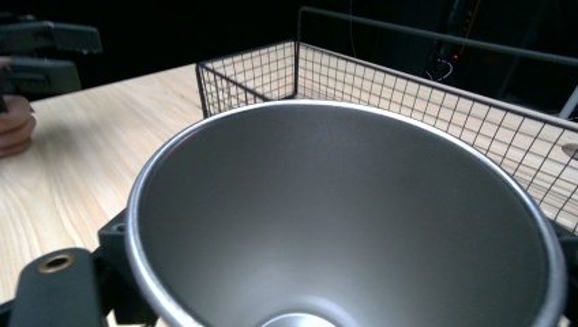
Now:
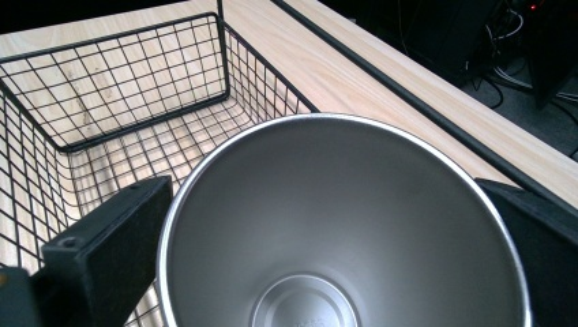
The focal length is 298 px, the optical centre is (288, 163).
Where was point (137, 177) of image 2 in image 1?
hidden
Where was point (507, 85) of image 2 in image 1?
hidden
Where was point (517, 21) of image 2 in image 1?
[447, 67]
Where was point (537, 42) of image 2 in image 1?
[467, 81]
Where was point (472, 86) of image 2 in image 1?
hidden
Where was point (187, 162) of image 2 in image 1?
hidden
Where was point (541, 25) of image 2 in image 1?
[465, 68]
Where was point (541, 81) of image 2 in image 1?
hidden
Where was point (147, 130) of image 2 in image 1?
hidden
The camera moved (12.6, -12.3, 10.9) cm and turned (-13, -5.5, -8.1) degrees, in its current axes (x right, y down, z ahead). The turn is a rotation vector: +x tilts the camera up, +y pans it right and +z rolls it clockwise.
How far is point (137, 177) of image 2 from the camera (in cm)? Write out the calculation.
Match in image 1: hidden, so can't triangulate
Estimated depth ≈ 21.9 cm
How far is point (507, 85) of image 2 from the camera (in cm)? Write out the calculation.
Match in image 1: hidden, so can't triangulate
Estimated depth ≈ 149.0 cm
